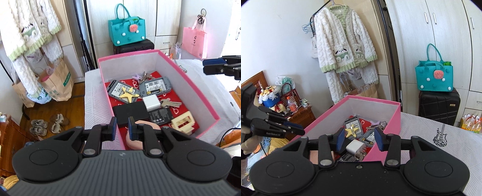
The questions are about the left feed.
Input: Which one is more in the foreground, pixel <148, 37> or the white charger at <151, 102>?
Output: Looking at pixel <148, 37> and the white charger at <151, 102>, what sits nearer the lens is the white charger at <151, 102>.
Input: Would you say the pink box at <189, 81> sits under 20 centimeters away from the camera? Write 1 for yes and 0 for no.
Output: 0
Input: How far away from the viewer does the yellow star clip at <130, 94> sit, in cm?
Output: The yellow star clip at <130, 94> appears at a camera distance of 33.3 centimeters.
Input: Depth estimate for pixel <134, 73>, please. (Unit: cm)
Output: In this image, the depth of pixel <134, 73> is roughly 38.7 centimeters.
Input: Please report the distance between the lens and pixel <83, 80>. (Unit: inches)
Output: Pixel <83, 80> appears at a camera distance of 53.4 inches.
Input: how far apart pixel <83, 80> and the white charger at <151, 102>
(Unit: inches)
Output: The vector from pixel <83, 80> to the white charger at <151, 102> has a length of 47.5 inches.
